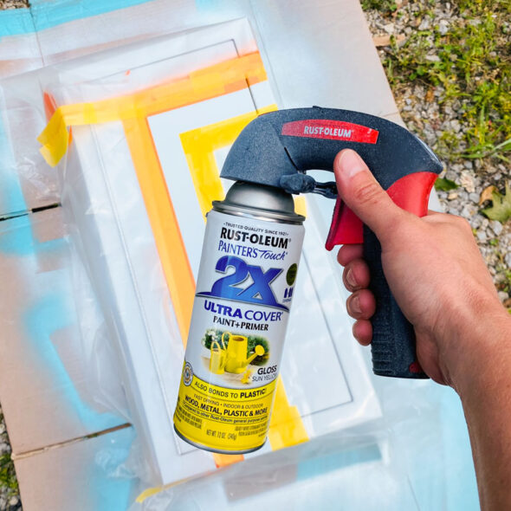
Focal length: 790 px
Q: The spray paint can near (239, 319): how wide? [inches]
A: 2.6 in, roughly.
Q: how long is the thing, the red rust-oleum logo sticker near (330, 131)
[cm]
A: Around 6.6 cm long.
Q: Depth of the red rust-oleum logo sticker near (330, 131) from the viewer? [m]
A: The red rust-oleum logo sticker near (330, 131) sits about 0.550 m away.
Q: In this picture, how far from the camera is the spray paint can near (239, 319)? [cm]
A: Roughly 54.7 cm.
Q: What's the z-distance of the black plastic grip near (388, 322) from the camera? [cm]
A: 59.1 cm or so.
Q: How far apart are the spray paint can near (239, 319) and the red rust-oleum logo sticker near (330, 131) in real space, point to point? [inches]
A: Roughly 5.7 in in a straight line.
